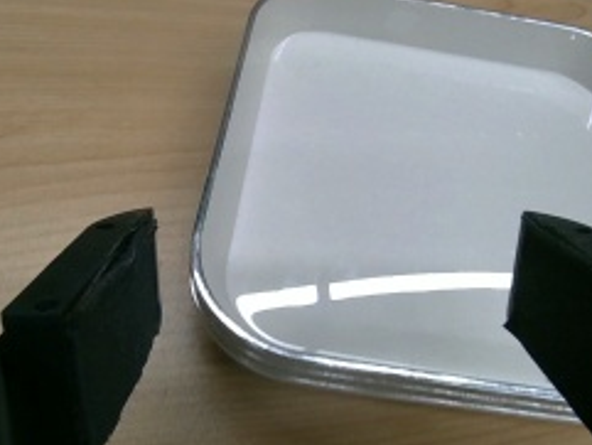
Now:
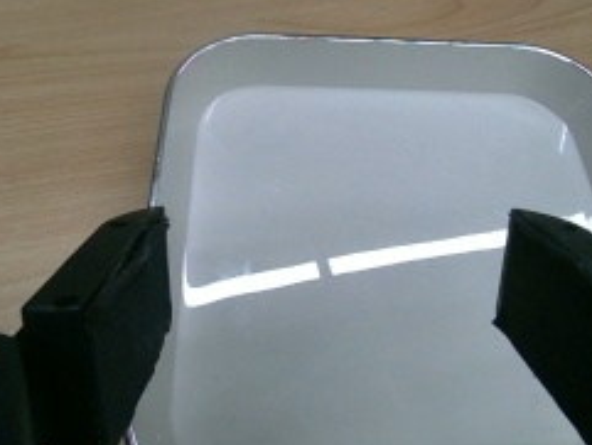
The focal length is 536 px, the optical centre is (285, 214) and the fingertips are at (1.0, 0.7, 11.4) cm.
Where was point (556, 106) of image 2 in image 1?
out of view
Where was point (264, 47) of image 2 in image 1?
out of view
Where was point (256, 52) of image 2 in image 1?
out of view
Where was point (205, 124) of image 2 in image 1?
[275, 59]
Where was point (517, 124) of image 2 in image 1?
[558, 100]
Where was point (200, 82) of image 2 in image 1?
[276, 19]
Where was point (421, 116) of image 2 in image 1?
[470, 82]
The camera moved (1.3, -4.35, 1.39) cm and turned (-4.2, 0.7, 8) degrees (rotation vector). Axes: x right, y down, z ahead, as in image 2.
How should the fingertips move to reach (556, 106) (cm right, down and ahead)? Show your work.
In image 1: out of view, so can't triangulate
Depth by eye: about 20.1 cm
Right of the camera = (x - centre x) * depth / focal length = (556 - 285) * 20.1 / 536 = 10.2 cm
Down from the camera = (y - centre y) * depth / focal length = (106 - 214) * 20.1 / 536 = -4.1 cm
Offset = (right, down, depth) - fingertips = (10.2, -4.1, 20.1) - (1.0, 0.7, 11.4) = (9.2, -4.8, 8.7) cm
Between the fingers? no
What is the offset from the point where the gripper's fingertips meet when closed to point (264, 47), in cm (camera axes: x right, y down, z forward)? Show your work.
In image 1: out of view, so can't triangulate
Depth by eye: about 19.0 cm
Right of the camera = (x - centre x) * depth / focal length = (264 - 285) * 19.0 / 536 = -0.7 cm
Down from the camera = (y - centre y) * depth / focal length = (47 - 214) * 19.0 / 536 = -5.9 cm
Offset = (right, down, depth) - fingertips = (-0.7, -5.9, 19.0) - (1.0, 0.7, 11.4) = (-1.7, -6.6, 7.6) cm
Between the fingers? no
